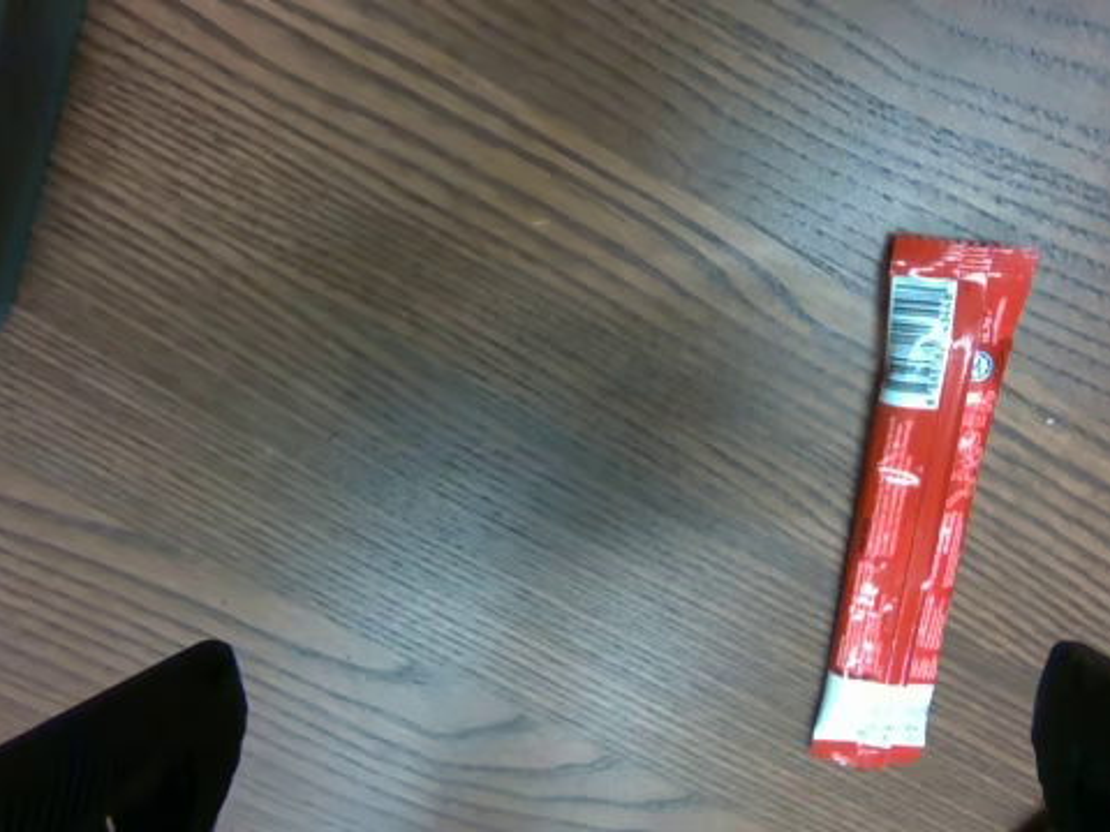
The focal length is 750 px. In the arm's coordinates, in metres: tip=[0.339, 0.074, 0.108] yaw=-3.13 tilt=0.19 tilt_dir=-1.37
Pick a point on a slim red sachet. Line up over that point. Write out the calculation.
Slim red sachet: at (960, 280)
Where the gripper would land: (640, 426)
Offset right in the picture ≈ 0.080 m
Offset up in the picture ≈ 0.042 m
Picture right, in the arm's axes = (cos(yaw), sin(yaw)) = (cos(-3.13), sin(-3.13)) = (-1.000, -0.012)
Picture up, in the arm's axes = (-sin(yaw), cos(yaw)) = (0.012, -1.000)
Move = offset right · picture right + offset up · picture up = 0.080 · (-1.000, -0.012) + 0.042 · (0.012, -1.000) = (-0.079, -0.043) m
Target = tip + move = (0.339, 0.074) + (-0.079, -0.043) = (0.260, 0.031) m
Length of the move = √((-0.079)² + (-0.043)²) = 0.090 m
Already lined up (within 0.02 m)? 0.090 ≥ 0.02, so no
